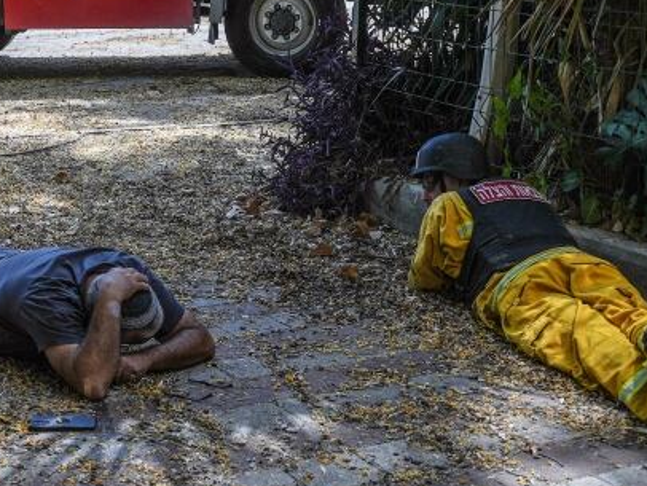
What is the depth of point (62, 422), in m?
3.625
